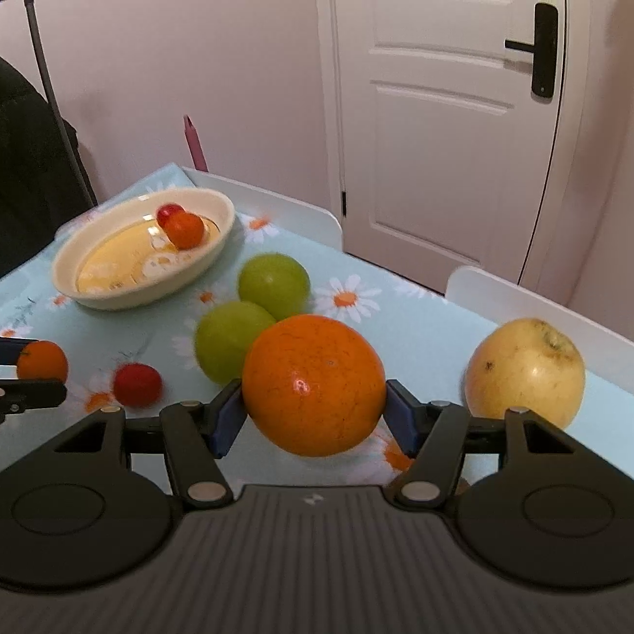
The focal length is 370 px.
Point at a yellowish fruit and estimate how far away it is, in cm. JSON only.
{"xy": [525, 364], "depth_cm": 15.6}
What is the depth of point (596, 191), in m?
0.76
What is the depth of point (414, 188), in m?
1.21
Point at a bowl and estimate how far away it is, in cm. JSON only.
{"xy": [118, 263], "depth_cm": 34.5}
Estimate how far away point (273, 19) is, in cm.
89.5
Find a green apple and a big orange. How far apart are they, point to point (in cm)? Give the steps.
Green apple: at (273, 280), depth ≈ 24.1 cm
Big orange: at (313, 379), depth ≈ 11.5 cm
Gap in the image plane ≈ 4.6 cm
Depth gap = 24.1 - 11.5 = 12.6 cm
Straight-line distance = √(gap in the image plane² + depth gap²) = √(4.6² + 12.6²) = 13.4 cm
